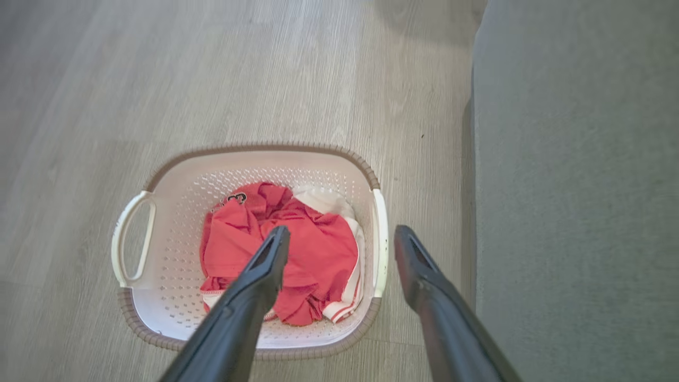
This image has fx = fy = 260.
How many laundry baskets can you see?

I can see one laundry basket.

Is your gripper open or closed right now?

It is open.

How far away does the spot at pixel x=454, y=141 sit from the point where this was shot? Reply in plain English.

The depth of the spot at pixel x=454, y=141 is 47.7 cm.

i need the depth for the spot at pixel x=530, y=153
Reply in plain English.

In this image, the depth of the spot at pixel x=530, y=153 is roughly 21.1 cm.

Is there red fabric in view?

Yes, there is.

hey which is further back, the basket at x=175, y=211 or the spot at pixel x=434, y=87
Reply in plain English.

Ranking the basket at x=175, y=211 and the spot at pixel x=434, y=87 by depth, the farther comes out as the spot at pixel x=434, y=87.

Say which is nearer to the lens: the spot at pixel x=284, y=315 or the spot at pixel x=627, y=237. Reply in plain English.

In the depth comparison of the spot at pixel x=284, y=315 and the spot at pixel x=627, y=237, the closer one is the spot at pixel x=627, y=237.

